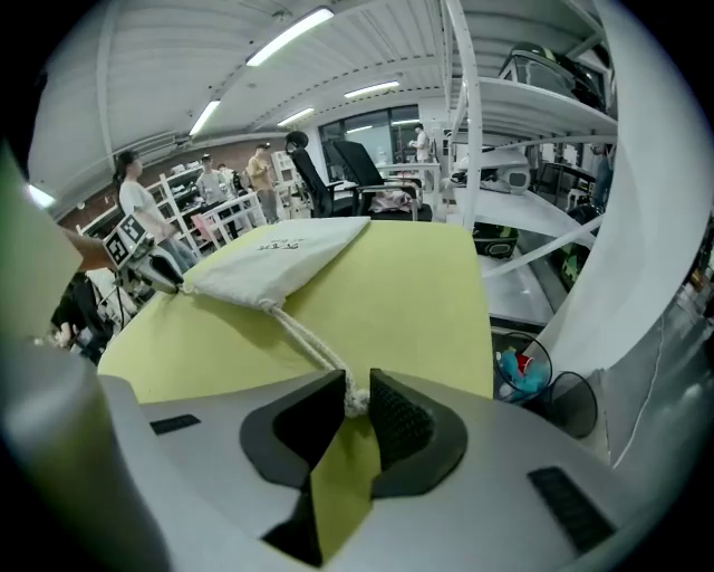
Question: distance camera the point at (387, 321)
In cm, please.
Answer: 14.5 cm.

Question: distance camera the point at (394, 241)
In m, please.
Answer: 0.259 m.

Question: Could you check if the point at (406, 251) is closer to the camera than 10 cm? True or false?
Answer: False.

